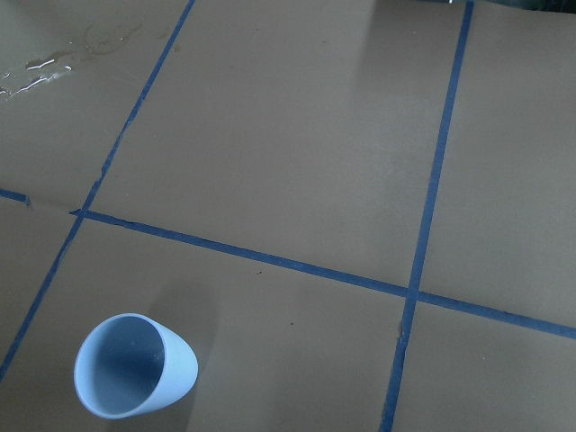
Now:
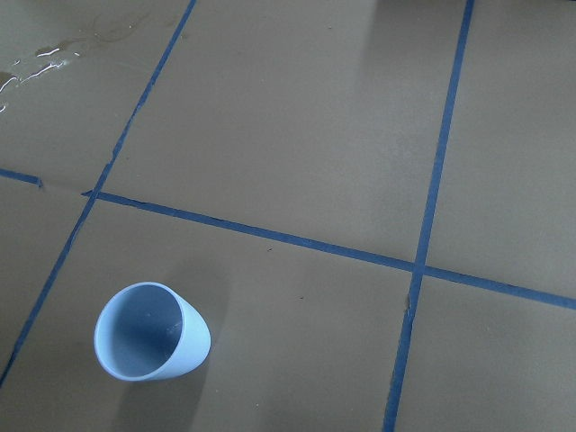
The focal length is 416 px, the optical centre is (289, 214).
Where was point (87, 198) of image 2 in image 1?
[75, 217]
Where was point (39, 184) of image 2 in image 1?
[26, 203]
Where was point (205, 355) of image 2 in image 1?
[192, 384]
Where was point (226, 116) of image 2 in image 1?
[217, 133]
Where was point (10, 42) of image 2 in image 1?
[0, 55]
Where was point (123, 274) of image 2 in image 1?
[110, 296]
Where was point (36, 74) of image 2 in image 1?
[26, 87]
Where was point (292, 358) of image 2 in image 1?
[282, 387]
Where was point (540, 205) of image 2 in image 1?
[538, 229]
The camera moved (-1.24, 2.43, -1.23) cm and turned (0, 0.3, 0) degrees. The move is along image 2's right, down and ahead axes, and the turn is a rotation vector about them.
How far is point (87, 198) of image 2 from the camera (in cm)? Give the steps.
Same point in image 1: (75, 217)
Lens distortion: small
With the camera's turn undone = (75, 217) rotated by (0, -0.3, 0) degrees = (72, 217)
Disparity in y = 217 − 198 = 19 px
Pixels from centre = 217 − 214 = 3 px
Depth = (focal length × move down − pixels from centre × move ahead) ÷ disparity = (416 × 2.43 − 3 × (-1.23)) ÷ 19 = (1010.88 − (-3.69)) ÷ 19 = 1014.57 ÷ 19 = 53.4 cm
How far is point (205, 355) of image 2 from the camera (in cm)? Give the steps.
Same point in image 1: (192, 384)
Lens distortion: small
With the camera's turn undone = (192, 384) rotated by (0, -0.3, 0) degrees = (190, 384)
Disparity in y = 384 − 355 = 29 px
Pixels from centre = 384 − 214 = 170 px
Depth = (focal length × move down − pixels from centre × move ahead) ÷ disparity = (416 × 2.43 − 170 × (-1.23)) ÷ 29 = (1010.88 − (-209.1)) ÷ 29 = 1219.98 ÷ 29 = 42.1 cm
